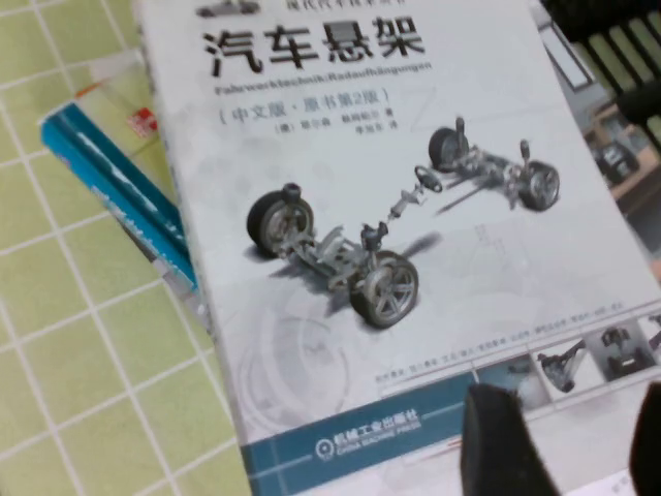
For this image, is the spot at pixel (245, 362) less than 110 millimetres away from the camera? True or false? -> False
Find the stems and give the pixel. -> Not visible
Is there a white book in view? True or false? -> True
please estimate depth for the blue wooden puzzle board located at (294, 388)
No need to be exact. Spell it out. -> Not visible
